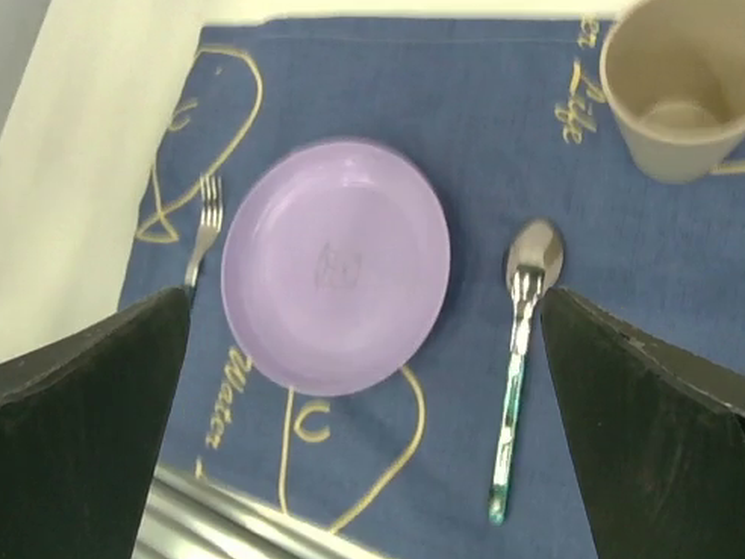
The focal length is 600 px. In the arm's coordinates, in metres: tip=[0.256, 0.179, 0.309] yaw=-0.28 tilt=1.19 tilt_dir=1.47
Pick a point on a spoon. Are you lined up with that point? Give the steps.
Spoon: at (535, 256)
Going straight down, the gripper lands at: (535, 355)
Offset right in the picture: about 0.004 m
Offset up in the picture: about 0.069 m
Picture right, in the arm's axes = (cos(yaw), sin(yaw)) = (cos(-0.28), sin(-0.28)) = (0.961, -0.276)
Picture up, in the arm's axes = (-sin(yaw), cos(yaw)) = (0.276, 0.961)
Move = offset right * picture right + offset up * picture up = 0.004 * (0.961, -0.276) + 0.069 * (0.276, 0.961) = (0.023, 0.065) m
Target = tip + move = (0.256, 0.179) + (0.023, 0.065) = (0.279, 0.244) m
Distance to move = sqrt(0.023^2 + 0.065^2) = 0.069 m
Lined up (within 0.02 m)? 0.069 >= 0.02, so no
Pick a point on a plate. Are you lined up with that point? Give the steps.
Plate: at (336, 246)
Going straight down, the gripper lands at: (535, 355)
Offset right in the picture: about -0.154 m
Offset up in the picture: about 0.090 m
Picture right, in the arm's axes = (cos(yaw), sin(yaw)) = (cos(-0.28), sin(-0.28)) = (0.961, -0.276)
Picture up, in the arm's axes = (-sin(yaw), cos(yaw)) = (0.276, 0.961)
Move = offset right * picture right + offset up * picture up = -0.154 * (0.961, -0.276) + 0.090 * (0.276, 0.961) = (-0.123, 0.129) m
Target = tip + move = (0.256, 0.179) + (-0.123, 0.129) = (0.133, 0.308) m
Distance to move = sqrt((-0.123)^2 + 0.129^2) = 0.178 m
Lined up (within 0.02 m)? 0.178 >= 0.02, so no
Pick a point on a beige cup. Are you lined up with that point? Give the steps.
Beige cup: at (697, 61)
Going straight down, the gripper lands at: (535, 355)
Offset right in the picture: about 0.118 m
Offset up in the picture: about 0.171 m
Picture right, in the arm's axes = (cos(yaw), sin(yaw)) = (cos(-0.28), sin(-0.28)) = (0.961, -0.276)
Picture up, in the arm's axes = (-sin(yaw), cos(yaw)) = (0.276, 0.961)
Move = offset right * picture right + offset up * picture up = 0.118 * (0.961, -0.276) + 0.171 * (0.276, 0.961) = (0.161, 0.132) m
Target = tip + move = (0.256, 0.179) + (0.161, 0.132) = (0.417, 0.311) m
Distance to move = sqrt(0.161^2 + 0.132^2) = 0.208 m
Lined up (within 0.02 m)? 0.208 >= 0.02, so no
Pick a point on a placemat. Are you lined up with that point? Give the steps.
Placemat: at (494, 105)
Going straight down, the gripper lands at: (535, 355)
Offset right in the picture: about -0.018 m
Offset up in the picture: about 0.190 m
Picture right, in the arm's axes = (cos(yaw), sin(yaw)) = (cos(-0.28), sin(-0.28)) = (0.961, -0.276)
Picture up, in the arm's axes = (-sin(yaw), cos(yaw)) = (0.276, 0.961)
Move = offset right * picture right + offset up * picture up = -0.018 * (0.961, -0.276) + 0.190 * (0.276, 0.961) = (0.035, 0.188) m
Target = tip + move = (0.256, 0.179) + (0.035, 0.188) = (0.291, 0.367) m
Distance to move = sqrt(0.035^2 + 0.188^2) = 0.191 m
Lined up (within 0.02 m)? 0.191 >= 0.02, so no
